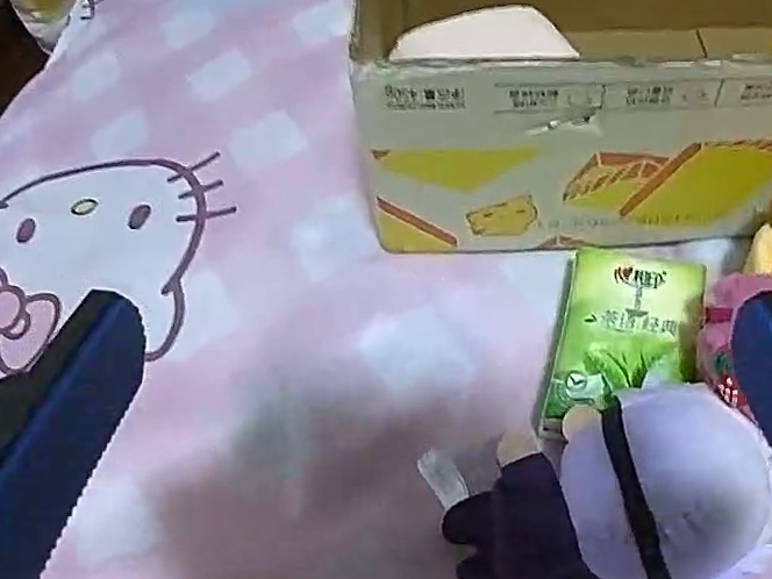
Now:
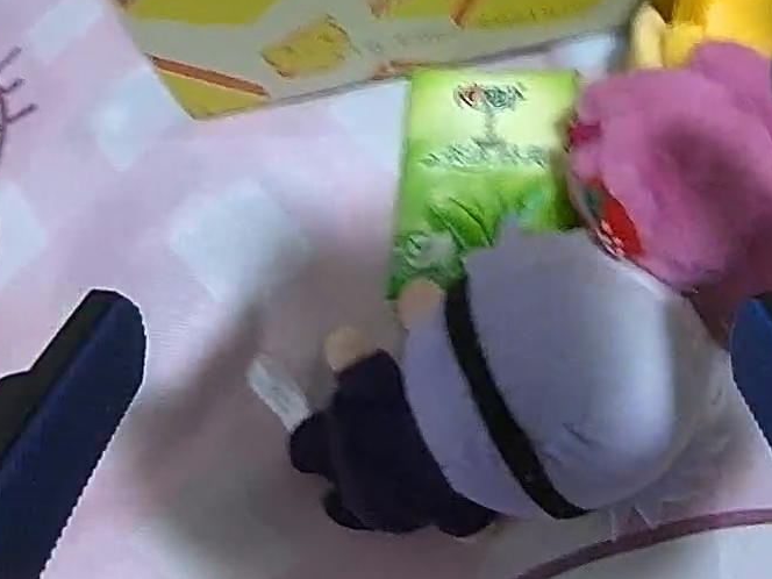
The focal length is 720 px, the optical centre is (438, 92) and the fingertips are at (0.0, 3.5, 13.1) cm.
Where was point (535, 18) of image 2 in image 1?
[677, 220]
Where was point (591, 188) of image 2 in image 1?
[722, 355]
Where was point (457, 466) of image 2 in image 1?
[593, 540]
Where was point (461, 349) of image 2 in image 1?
[614, 452]
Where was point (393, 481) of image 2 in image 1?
[537, 549]
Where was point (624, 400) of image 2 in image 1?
[727, 501]
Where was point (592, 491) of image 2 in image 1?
[689, 568]
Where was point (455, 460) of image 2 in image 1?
[593, 535]
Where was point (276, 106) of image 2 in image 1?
[457, 254]
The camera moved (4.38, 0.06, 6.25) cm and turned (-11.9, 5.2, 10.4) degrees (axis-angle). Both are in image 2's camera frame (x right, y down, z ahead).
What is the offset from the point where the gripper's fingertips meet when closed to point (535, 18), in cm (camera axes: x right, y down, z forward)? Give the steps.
Same point in image 1: (677, 220)
Lens distortion: too large to triangulate
Estimated depth ≈ 23.0 cm
Right of the camera = (x − centre x) × depth ÷ focal length = (535 − 438) × 23.0 ÷ 720 = 3.1 cm
Down from the camera = (y − centre y) × depth ÷ focal length = (18 − 92) × 23.0 ÷ 720 = -2.4 cm
Offset = (right, down, depth) − fingertips = (3.1, -2.4, 23.0) − (0.0, 3.5, 13.1) = (3.1, -5.9, 9.9) cm
Between the fingers? no
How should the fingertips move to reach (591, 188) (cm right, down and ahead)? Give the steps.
Same point in image 1: (722, 355)
Lens distortion: too large to triangulate
Estimated depth ≈ 15.7 cm
Right of the camera = (x − centre x) × depth ÷ focal length = (591 − 438) × 15.7 ÷ 720 = 3.3 cm
Down from the camera = (y − centre y) × depth ÷ focal length = (188 − 92) × 15.7 ÷ 720 = 2.1 cm
Offset = (right, down, depth) − fingertips = (3.3, 2.1, 15.7) − (0.0, 3.5, 13.1) = (3.3, -1.4, 2.6) cm
Between the fingers? no
